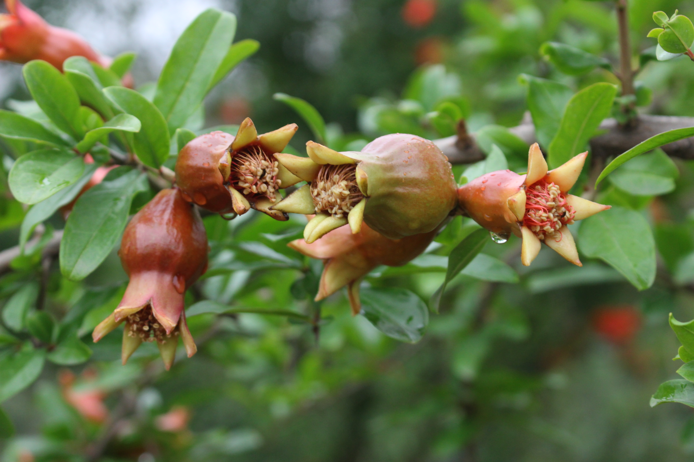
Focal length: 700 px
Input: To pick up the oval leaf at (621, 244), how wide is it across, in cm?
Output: ~2.0 centimetres
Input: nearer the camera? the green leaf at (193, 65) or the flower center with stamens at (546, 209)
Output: the flower center with stamens
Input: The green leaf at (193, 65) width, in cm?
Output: ~1.7 centimetres
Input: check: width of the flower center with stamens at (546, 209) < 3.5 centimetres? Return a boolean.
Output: true
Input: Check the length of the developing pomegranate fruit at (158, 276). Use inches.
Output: ~2.1 inches
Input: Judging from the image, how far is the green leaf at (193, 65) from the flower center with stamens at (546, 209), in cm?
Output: ~14.1 centimetres
